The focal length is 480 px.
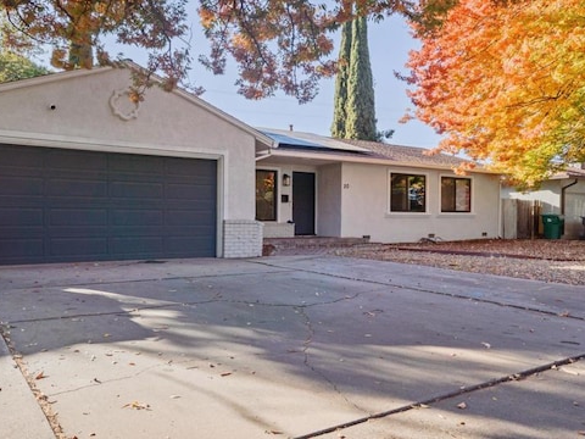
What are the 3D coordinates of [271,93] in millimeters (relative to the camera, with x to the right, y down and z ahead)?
(-309, -1792, 6813)

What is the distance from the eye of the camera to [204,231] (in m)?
10.4

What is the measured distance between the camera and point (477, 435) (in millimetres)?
2549

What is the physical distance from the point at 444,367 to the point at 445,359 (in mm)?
224

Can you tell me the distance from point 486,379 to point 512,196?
68.9 feet

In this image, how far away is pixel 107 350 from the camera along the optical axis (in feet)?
12.0

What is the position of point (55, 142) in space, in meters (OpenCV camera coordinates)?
(-4.31, -1.41, 8.44)

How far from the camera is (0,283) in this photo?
639cm

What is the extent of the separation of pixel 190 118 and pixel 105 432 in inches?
328

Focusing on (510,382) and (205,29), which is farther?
(205,29)

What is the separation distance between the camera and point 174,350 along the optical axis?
3.72 metres

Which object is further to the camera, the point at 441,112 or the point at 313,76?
the point at 441,112

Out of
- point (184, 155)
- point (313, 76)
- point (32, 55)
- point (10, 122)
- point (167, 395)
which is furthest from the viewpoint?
point (32, 55)

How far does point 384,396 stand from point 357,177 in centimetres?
1212

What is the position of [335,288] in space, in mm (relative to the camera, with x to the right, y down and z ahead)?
(604, 975, 6860)

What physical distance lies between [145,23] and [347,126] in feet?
67.7

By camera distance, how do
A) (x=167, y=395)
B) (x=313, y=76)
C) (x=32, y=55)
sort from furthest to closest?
(x=32, y=55)
(x=313, y=76)
(x=167, y=395)

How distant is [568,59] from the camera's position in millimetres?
9400

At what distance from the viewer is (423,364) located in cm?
367

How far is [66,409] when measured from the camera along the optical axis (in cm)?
260

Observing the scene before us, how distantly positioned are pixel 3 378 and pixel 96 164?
265 inches

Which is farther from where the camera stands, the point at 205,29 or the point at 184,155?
the point at 184,155

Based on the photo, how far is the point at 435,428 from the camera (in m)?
2.61
